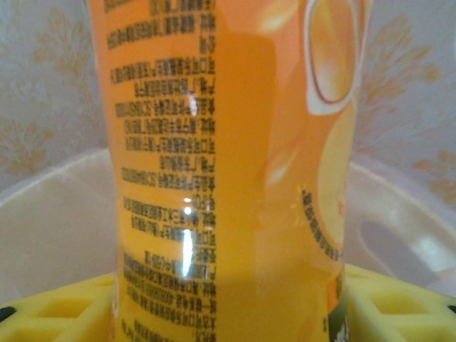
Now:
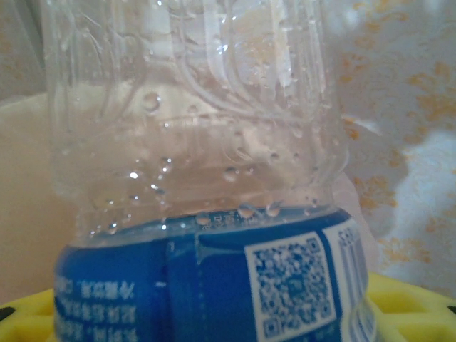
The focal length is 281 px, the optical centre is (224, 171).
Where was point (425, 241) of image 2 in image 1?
out of view
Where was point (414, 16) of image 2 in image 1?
out of view
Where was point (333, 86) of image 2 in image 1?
out of view
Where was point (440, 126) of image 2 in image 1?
out of view
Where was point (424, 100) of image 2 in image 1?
out of view
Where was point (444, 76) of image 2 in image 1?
out of view
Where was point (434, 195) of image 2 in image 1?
out of view
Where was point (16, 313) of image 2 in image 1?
on the gripper
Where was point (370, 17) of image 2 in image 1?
out of view
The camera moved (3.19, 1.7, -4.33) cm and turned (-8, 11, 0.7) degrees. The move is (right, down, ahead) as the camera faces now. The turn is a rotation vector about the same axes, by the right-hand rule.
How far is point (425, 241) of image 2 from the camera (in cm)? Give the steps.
Same point in image 1: out of view, so can't triangulate
Depth ≈ 29.8 cm
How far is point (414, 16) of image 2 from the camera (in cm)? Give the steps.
Same point in image 1: out of view, so can't triangulate
Depth ≈ 17.8 cm
